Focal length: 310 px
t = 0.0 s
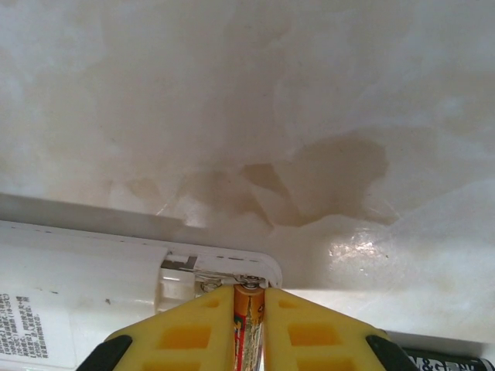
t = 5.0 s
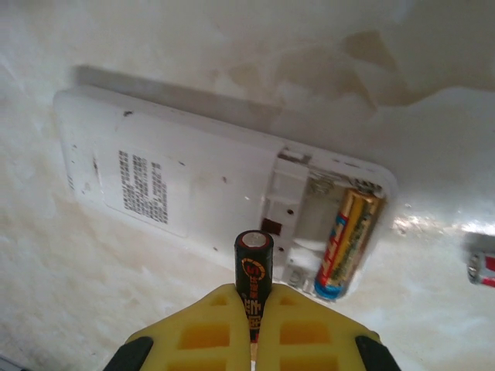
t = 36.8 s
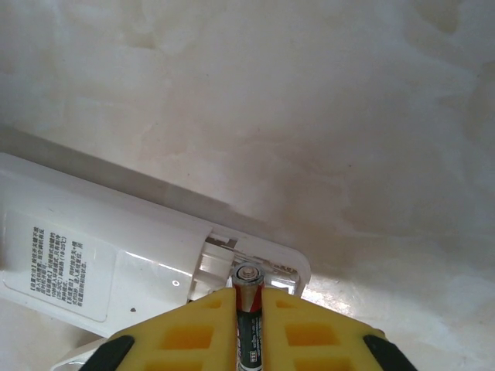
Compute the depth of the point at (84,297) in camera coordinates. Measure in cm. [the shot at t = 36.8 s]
10

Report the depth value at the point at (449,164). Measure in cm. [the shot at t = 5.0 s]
9

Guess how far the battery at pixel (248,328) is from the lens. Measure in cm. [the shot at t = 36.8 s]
9

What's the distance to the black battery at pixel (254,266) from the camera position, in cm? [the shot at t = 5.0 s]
8

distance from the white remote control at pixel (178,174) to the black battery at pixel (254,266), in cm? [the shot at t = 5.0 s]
4

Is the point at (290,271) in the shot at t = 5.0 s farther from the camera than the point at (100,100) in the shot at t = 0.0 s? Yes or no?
yes

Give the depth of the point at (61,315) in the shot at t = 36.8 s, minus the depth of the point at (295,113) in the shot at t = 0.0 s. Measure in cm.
3

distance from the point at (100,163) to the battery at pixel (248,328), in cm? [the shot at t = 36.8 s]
8

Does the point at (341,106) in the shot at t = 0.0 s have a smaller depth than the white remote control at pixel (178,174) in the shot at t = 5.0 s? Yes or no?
yes

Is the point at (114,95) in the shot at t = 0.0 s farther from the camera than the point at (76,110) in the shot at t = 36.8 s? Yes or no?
no

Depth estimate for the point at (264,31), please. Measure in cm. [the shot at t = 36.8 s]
9

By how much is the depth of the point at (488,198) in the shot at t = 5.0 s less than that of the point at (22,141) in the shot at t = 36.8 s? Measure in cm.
3

